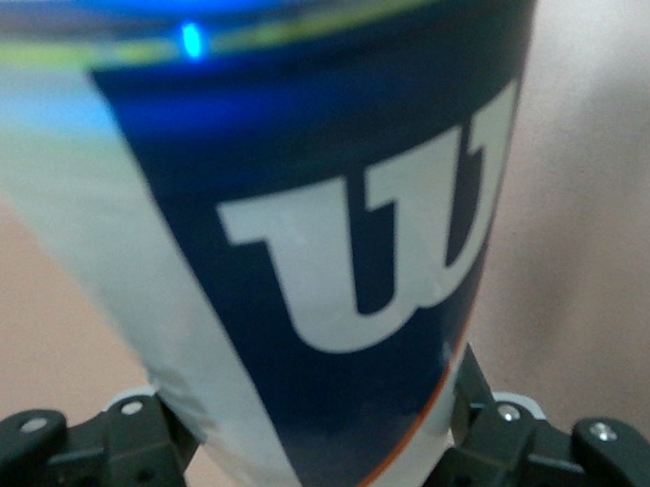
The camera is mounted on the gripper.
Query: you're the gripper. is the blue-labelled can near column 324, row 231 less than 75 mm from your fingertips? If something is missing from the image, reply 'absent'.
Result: no
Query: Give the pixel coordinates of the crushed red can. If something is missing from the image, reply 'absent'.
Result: absent
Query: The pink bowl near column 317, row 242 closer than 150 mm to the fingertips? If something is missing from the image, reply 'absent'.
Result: absent
